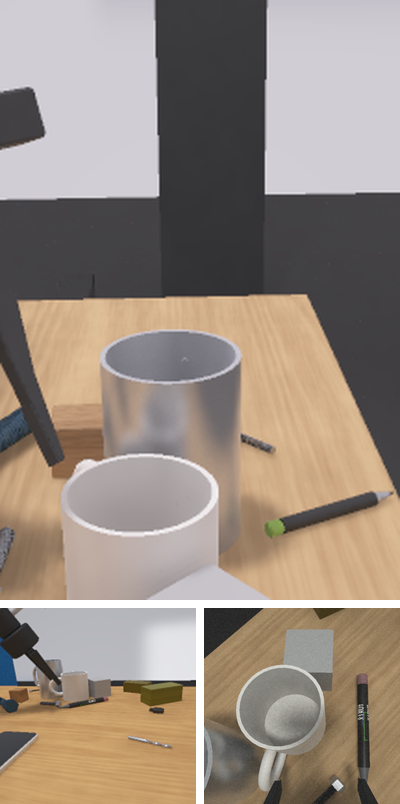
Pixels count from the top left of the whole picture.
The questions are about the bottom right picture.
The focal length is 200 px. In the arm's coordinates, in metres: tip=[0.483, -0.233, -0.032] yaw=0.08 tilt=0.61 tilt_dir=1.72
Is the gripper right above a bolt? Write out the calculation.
Bolt: at (330, 791)
Where the gripper would land if lowered straight down: (322, 779)
Error right in the picture ~ 0.009 m
Error up in the picture ~ -0.012 m
Picture right, in the arm's axes = (cos(yaw), sin(yaw)) = (cos(0.08), sin(0.08)) = (0.997, 0.080)
Picture up, in the arm's axes = (-sin(yaw), cos(yaw)) = (-0.080, 0.997)
Move = error right * picture right + error up * picture up = 0.009 * (0.997, 0.080) + (-0.012) * (-0.080, 0.997) = (0.010, -0.011) m
New position = tip + move = (0.483, -0.233) + (0.010, -0.011) = (0.493, -0.244) m
Distance to move = sqrt(0.010**2 + (-0.011)**2) = 0.015 m
Lined up (within 0.02 m)? 0.015 < 0.02, so yes
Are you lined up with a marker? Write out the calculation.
Marker: at (363, 726)
Where the gripper would land if lowered straight down: (322, 779)
Error right in the picture ~ 0.049 m
Error up in the picture ~ 0.056 m
Picture right, in the arm's axes = (cos(yaw), sin(yaw)) = (cos(0.08), sin(0.08)) = (0.997, 0.080)
Picture up, in the arm's axes = (-sin(yaw), cos(yaw)) = (-0.080, 0.997)
Move = error right * picture right + error up * picture up = 0.049 * (0.997, 0.080) + 0.056 * (-0.080, 0.997) = (0.044, 0.060) m
New position = tip + move = (0.483, -0.233) + (0.044, 0.060) = (0.527, -0.173) m
Distance to move = sqrt(0.044**2 + 0.060**2) = 0.074 m
Lined up (within 0.02 m)? 0.074 >= 0.02, so no
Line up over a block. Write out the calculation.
Block: at (311, 654)
Where the gripper would land if lowered straight down: (322, 779)
Error right in the picture ~ -0.007 m
Error up in the picture ~ 0.129 m
Picture right, in the arm's axes = (cos(yaw), sin(yaw)) = (cos(0.08), sin(0.08)) = (0.997, 0.080)
Picture up, in the arm's axes = (-sin(yaw), cos(yaw)) = (-0.080, 0.997)
Move = error right * picture right + error up * picture up = -0.007 * (0.997, 0.080) + 0.129 * (-0.080, 0.997) = (-0.017, 0.128) m
New position = tip + move = (0.483, -0.233) + (-0.017, 0.128) = (0.466, -0.105) m
Distance to move = sqrt((-0.017)**2 + 0.128**2) = 0.129 m
Already lined up (within 0.02 m)? 0.129 >= 0.02, so no
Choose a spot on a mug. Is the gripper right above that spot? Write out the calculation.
Mug: at (280, 716)
Where the gripper would land if lowered straight down: (322, 779)
Error right in the picture ~ -0.048 m
Error up in the picture ~ 0.073 m
Picture right, in the arm's axes = (cos(yaw), sin(yaw)) = (cos(0.08), sin(0.08)) = (0.997, 0.080)
Picture up, in the arm's axes = (-sin(yaw), cos(yaw)) = (-0.080, 0.997)
Move = error right * picture right + error up * picture up = -0.048 * (0.997, 0.080) + 0.073 * (-0.080, 0.997) = (-0.054, 0.069) m
New position = tip + move = (0.483, -0.233) + (-0.054, 0.069) = (0.429, -0.164) m
Distance to move = sqrt((-0.054)**2 + 0.069**2) = 0.088 m
Lined up (within 0.02 m)? 0.088 >= 0.02, so no
